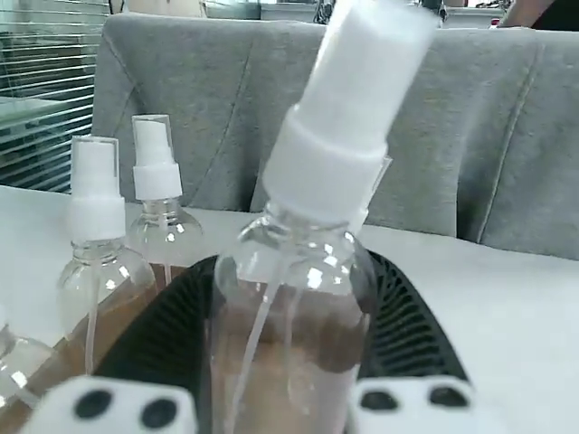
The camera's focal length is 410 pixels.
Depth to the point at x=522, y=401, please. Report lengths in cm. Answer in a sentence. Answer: That's 23.7cm.
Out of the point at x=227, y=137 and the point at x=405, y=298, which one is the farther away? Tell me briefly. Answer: The point at x=227, y=137.
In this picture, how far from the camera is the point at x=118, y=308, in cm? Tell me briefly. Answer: 18.0cm or so.
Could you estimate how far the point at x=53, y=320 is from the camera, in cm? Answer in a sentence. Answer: The depth is 29.8cm.
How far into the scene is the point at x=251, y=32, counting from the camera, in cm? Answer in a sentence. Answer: That's 32.4cm.
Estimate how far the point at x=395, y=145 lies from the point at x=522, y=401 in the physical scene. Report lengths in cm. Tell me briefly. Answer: roughly 20.9cm
